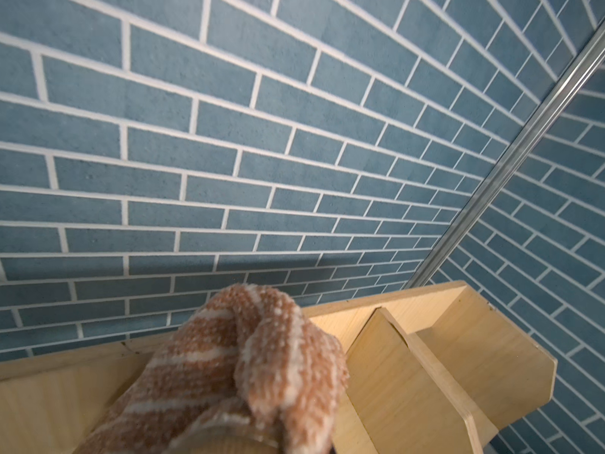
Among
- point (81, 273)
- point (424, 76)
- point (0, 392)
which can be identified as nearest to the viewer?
point (0, 392)

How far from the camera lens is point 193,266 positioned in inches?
15.55

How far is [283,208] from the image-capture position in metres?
0.409

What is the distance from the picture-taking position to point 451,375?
1.159 ft

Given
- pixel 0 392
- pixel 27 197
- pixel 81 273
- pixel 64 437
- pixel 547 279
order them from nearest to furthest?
pixel 0 392 < pixel 64 437 < pixel 27 197 < pixel 81 273 < pixel 547 279

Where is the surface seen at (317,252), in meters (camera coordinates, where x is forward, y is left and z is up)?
(0.514, -0.028, -0.051)

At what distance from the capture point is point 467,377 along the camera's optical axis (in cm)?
34.0

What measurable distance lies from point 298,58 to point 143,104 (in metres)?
0.172

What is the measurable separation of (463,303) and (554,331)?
0.396 meters

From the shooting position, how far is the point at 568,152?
1.835 ft

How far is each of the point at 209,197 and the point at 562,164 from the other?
0.708m

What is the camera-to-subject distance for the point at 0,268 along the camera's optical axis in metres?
0.273

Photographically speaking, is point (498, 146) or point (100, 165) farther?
point (498, 146)

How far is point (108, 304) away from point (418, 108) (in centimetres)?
55.6

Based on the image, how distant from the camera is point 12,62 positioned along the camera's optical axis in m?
0.199

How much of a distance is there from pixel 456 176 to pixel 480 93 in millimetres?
167

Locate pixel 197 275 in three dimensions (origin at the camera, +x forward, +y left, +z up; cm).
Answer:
(41.0, 17.6, -7.7)

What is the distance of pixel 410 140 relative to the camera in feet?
1.483

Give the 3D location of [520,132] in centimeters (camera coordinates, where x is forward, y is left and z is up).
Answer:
(59.4, -47.8, 19.3)

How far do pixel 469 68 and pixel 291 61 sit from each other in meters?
0.305

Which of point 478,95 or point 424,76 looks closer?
point 424,76

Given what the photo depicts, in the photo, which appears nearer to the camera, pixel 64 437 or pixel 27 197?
pixel 64 437

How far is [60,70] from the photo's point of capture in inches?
8.43
